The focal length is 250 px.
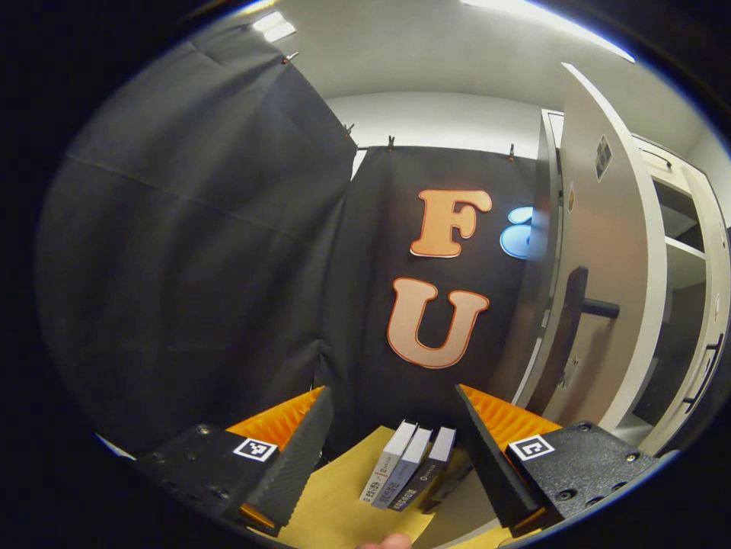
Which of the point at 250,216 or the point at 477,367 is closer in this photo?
the point at 250,216

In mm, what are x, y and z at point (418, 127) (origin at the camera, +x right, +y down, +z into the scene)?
(230, -811, 963)

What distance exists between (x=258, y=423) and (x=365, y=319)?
29.92 inches

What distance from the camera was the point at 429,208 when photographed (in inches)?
31.59

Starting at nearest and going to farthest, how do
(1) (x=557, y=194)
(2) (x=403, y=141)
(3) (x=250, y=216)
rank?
(1) (x=557, y=194), (3) (x=250, y=216), (2) (x=403, y=141)

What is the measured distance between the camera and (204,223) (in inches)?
14.90

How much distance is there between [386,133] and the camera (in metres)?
1.02

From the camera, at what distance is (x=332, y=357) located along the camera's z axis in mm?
799

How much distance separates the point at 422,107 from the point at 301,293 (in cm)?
123.0

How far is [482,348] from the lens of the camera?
639mm

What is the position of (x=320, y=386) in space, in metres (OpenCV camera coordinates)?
(-0.168, 0.444, 0.772)

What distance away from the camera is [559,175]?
0.27 meters

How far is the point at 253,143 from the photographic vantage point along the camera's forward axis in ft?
1.40

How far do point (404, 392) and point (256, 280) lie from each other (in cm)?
61.0

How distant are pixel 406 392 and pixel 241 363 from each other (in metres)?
0.53

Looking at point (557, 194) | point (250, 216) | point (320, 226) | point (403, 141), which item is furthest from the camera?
point (403, 141)

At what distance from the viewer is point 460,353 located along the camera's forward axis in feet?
2.18

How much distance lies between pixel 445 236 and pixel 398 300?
0.28m

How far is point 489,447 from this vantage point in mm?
65

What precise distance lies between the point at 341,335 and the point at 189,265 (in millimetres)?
565

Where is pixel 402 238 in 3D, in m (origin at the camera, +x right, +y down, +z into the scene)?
(0.126, -0.142, 0.824)

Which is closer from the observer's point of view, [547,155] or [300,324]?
[547,155]
